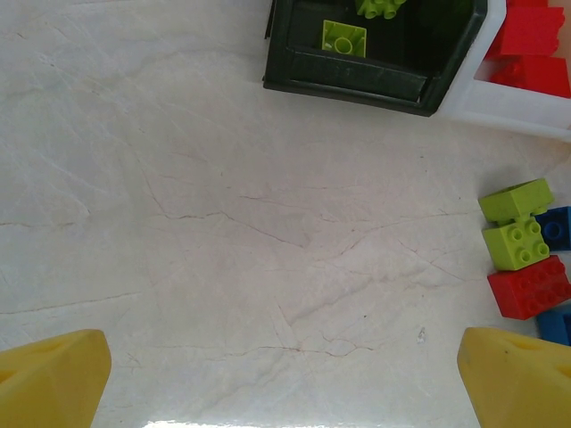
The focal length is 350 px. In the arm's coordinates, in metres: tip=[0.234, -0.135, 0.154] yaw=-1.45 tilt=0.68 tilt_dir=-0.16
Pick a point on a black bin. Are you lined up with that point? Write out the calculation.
Black bin: pixel (417, 49)
Where the gripper would land if lowered vertically: (235, 310)
Offset right in the picture ~ 0.126 m
Offset up in the picture ~ 0.183 m
Picture right, in the arm's axes = (cos(yaw), sin(yaw)) = (cos(-1.45), sin(-1.45)) = (0.121, -0.993)
Picture up, in the arm's axes = (-sin(yaw), cos(yaw)) = (0.993, 0.121)
Move = offset right * picture right + offset up * picture up = 0.126 * (0.121, -0.993) + 0.183 * (0.993, 0.121) = (0.197, -0.103) m
Goal = tip + move = (0.234, -0.135) + (0.197, -0.103) = (0.431, -0.238) m
Distance to move = sqrt(0.197**2 + (-0.103)**2) = 0.222 m
Lined up (within 0.02 m)? 0.222 >= 0.02, so no
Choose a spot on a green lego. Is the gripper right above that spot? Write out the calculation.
Green lego: pixel (516, 245)
Where the gripper would land if lowered vertically: (235, 310)
Offset right in the picture ~ 0.195 m
Offset up in the picture ~ 0.041 m
Picture right, in the arm's axes = (cos(yaw), sin(yaw)) = (cos(-1.45), sin(-1.45)) = (0.121, -0.993)
Picture up, in the arm's axes = (-sin(yaw), cos(yaw)) = (0.993, 0.121)
Move = offset right * picture right + offset up * picture up = 0.195 * (0.121, -0.993) + 0.041 * (0.993, 0.121) = (0.064, -0.189) m
Goal = tip + move = (0.234, -0.135) + (0.064, -0.189) = (0.298, -0.324) m
Distance to move = sqrt(0.064**2 + (-0.189)**2) = 0.200 m
Lined up (within 0.02 m)? 0.200 >= 0.02, so no
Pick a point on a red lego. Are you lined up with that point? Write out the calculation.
Red lego: pixel (526, 292)
Where the gripper would land if lowered vertically: (235, 310)
Offset right in the picture ~ 0.200 m
Offset up in the picture ~ 0.008 m
Picture right, in the arm's axes = (cos(yaw), sin(yaw)) = (cos(-1.45), sin(-1.45)) = (0.121, -0.993)
Picture up, in the arm's axes = (-sin(yaw), cos(yaw)) = (0.993, 0.121)
Move = offset right * picture right + offset up * picture up = 0.200 * (0.121, -0.993) + 0.008 * (0.993, 0.121) = (0.032, -0.198) m
Goal = tip + move = (0.234, -0.135) + (0.032, -0.198) = (0.266, -0.333) m
Distance to move = sqrt(0.032**2 + (-0.198)**2) = 0.201 m
Lined up (within 0.02 m)? 0.201 >= 0.02, so no
